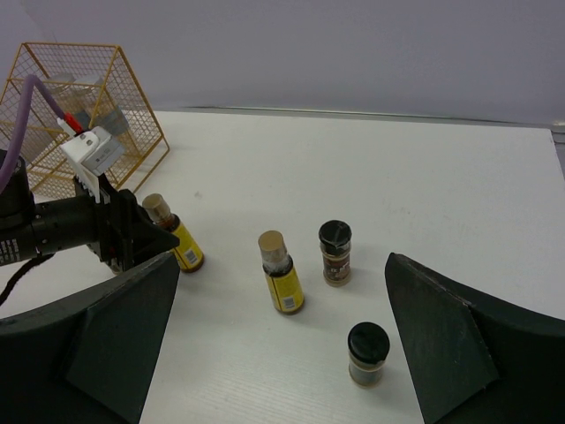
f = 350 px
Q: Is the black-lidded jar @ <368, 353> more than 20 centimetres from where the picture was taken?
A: Yes
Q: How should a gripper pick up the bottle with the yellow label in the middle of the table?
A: Grip it gently but firmly around its body and keep it upright so it doesn't tip or spill.
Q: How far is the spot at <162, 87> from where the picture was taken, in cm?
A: 87.8 centimetres
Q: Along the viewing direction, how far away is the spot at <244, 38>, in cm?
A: 71.0 centimetres
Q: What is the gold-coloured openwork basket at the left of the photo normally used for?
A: Holding or storing things
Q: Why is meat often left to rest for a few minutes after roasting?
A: Resting helps the meat keep its juices when it is cut.
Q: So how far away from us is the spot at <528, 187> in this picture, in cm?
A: 55.1 centimetres
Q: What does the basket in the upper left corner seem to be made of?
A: It seems to be made of metal wire.
